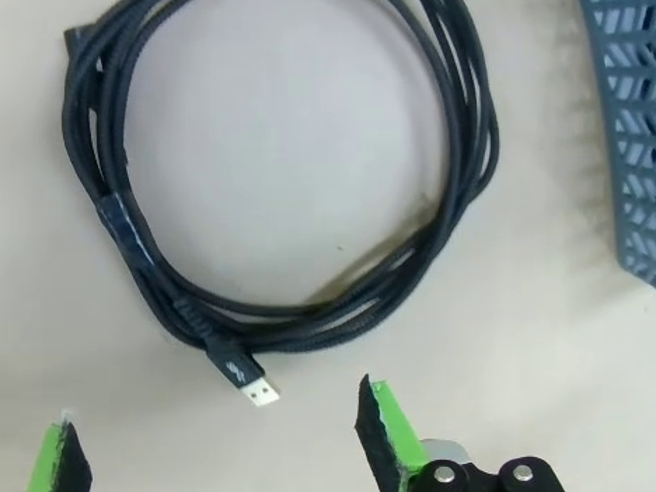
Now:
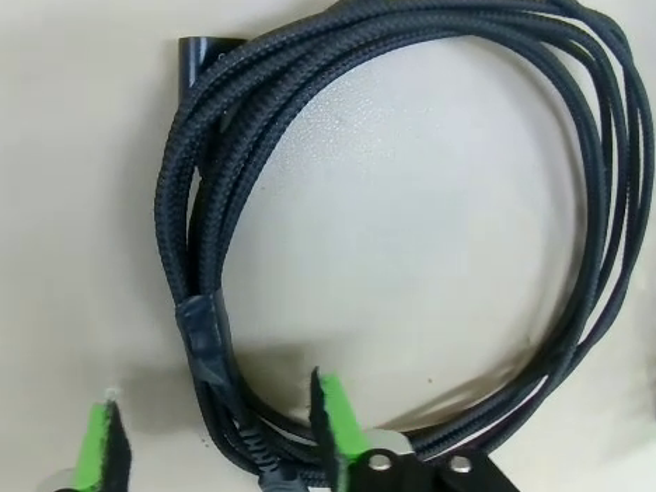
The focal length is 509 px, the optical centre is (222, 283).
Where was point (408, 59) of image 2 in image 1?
[230, 2]
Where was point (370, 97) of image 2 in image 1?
[209, 37]
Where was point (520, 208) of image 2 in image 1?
[368, 86]
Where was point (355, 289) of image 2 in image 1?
[243, 181]
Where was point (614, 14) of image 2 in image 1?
out of view
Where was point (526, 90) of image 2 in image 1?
out of view
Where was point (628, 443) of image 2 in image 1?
[598, 295]
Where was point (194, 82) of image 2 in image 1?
[74, 60]
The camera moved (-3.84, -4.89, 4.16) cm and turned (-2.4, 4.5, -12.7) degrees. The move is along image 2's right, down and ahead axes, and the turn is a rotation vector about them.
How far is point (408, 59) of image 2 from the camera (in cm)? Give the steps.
Match in image 1: (230, 2)
Lens distortion: too large to triangulate
Depth by eye ≈ 12.8 cm
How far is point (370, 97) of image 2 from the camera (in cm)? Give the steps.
Match in image 1: (209, 37)
Lens distortion: too large to triangulate
Depth by eye ≈ 13.1 cm
